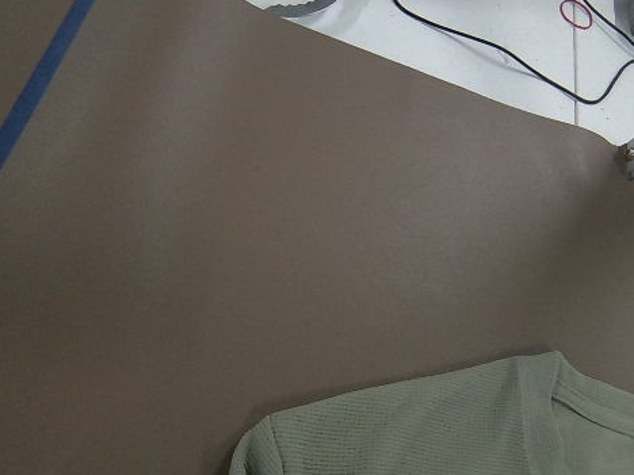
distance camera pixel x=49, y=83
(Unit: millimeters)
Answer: It's roughly 336 millimeters from the lens.
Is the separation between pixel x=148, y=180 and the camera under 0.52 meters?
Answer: Yes
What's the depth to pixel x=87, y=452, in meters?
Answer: Close to 0.269 meters.
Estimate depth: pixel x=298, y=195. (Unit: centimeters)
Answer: 35.1 centimeters or so.
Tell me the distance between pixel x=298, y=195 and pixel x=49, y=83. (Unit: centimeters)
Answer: roughly 14.2 centimeters
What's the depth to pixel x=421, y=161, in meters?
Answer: Its depth is about 0.386 meters.
